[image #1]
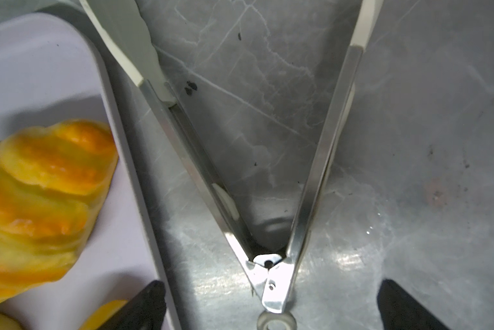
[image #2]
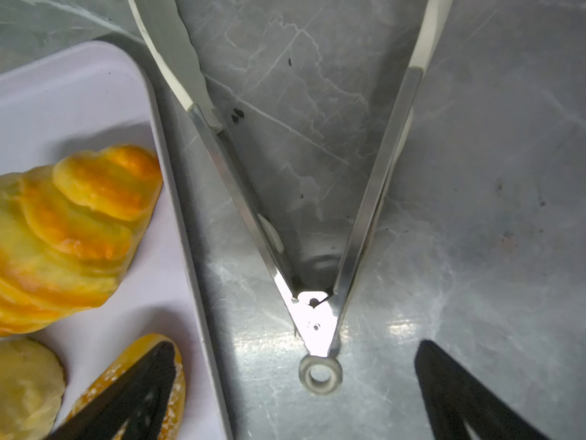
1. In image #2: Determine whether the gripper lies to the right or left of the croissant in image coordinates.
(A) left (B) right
(B)
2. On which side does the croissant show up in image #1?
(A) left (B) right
(A)
